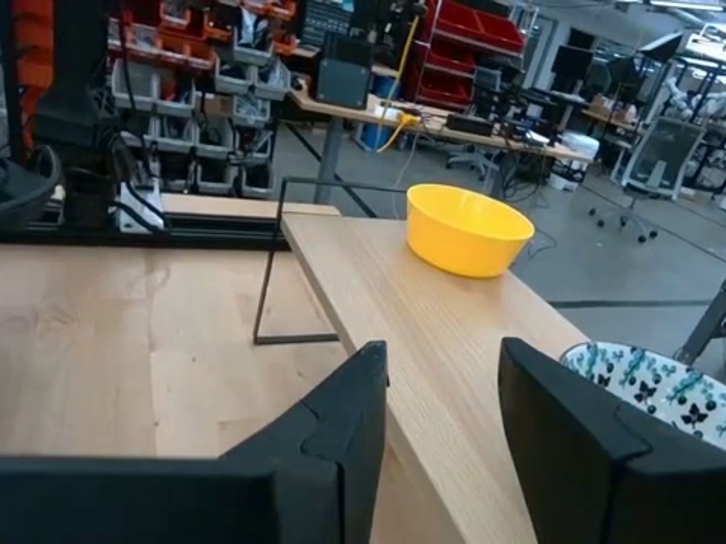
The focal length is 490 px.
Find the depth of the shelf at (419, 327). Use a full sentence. From the viewpoint of this photo, the shelf at (419, 327) is 327 millimetres away.
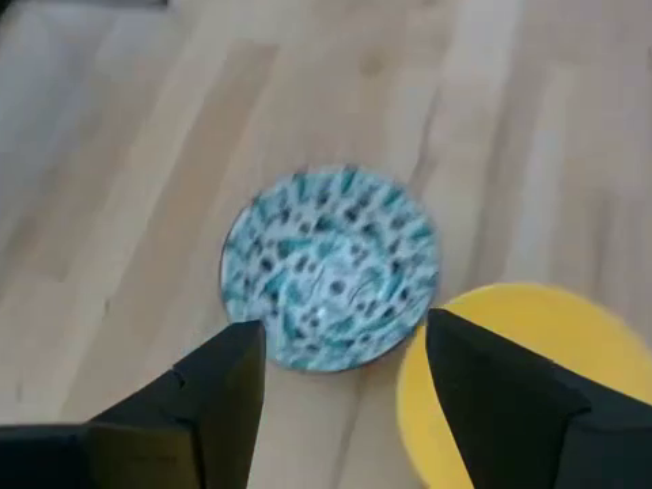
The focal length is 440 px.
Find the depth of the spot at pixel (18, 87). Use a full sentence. From the viewpoint of this photo, the spot at pixel (18, 87) is 416 millimetres away.
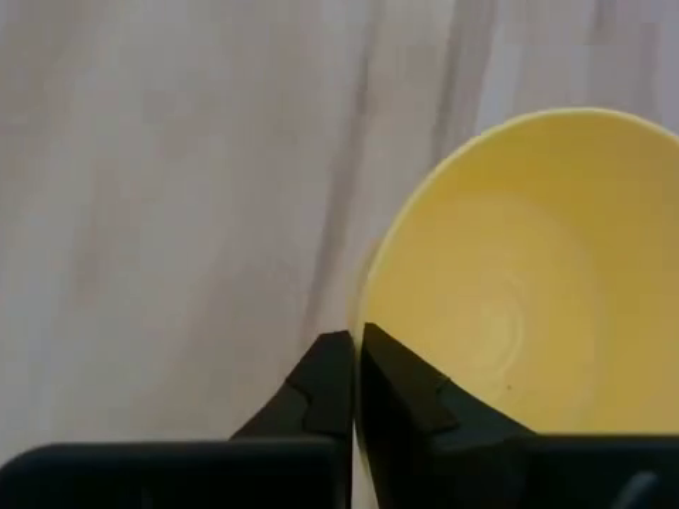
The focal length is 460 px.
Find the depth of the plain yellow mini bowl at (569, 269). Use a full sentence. From the viewpoint of this photo, the plain yellow mini bowl at (569, 269) is 153 millimetres away.
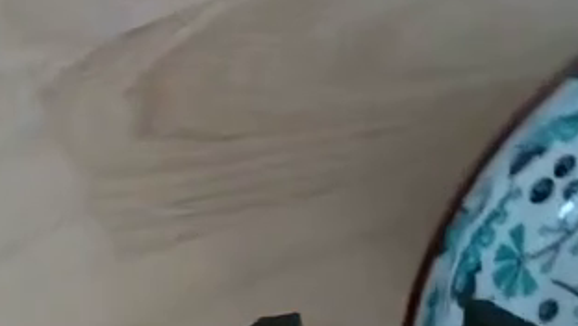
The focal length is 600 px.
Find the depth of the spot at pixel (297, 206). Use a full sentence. From the viewpoint of this photo, the spot at pixel (297, 206) is 142 millimetres away.
